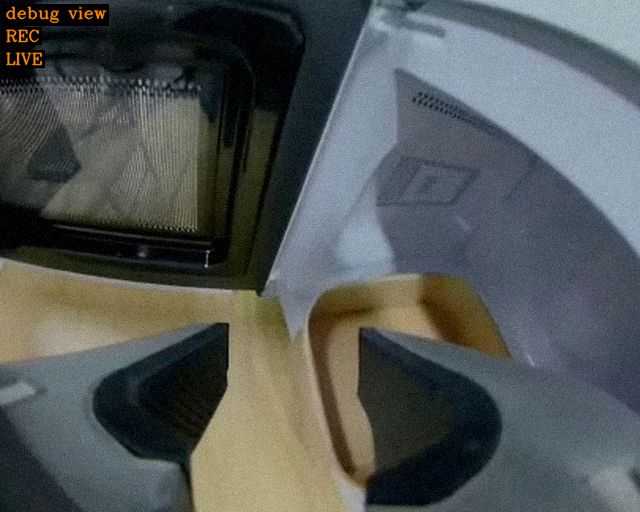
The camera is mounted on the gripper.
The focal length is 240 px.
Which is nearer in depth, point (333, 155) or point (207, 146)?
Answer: Pretty sure it's point (207, 146).
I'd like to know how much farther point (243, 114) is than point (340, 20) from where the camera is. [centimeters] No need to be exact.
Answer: About 4 centimetres.
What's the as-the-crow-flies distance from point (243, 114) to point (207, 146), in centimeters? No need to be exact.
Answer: Somewhere around 4 centimetres.
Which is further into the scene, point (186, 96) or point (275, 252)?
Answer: Point (275, 252) is the more distant one.
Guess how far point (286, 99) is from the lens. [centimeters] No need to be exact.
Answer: 12 centimetres.
